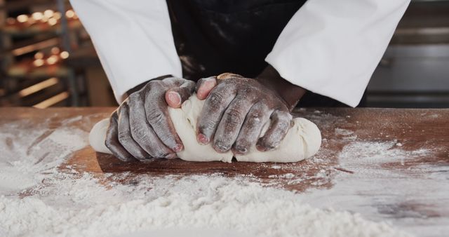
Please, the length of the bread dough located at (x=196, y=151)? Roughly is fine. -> 24 centimeters
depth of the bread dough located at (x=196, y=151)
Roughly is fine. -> 79 centimeters
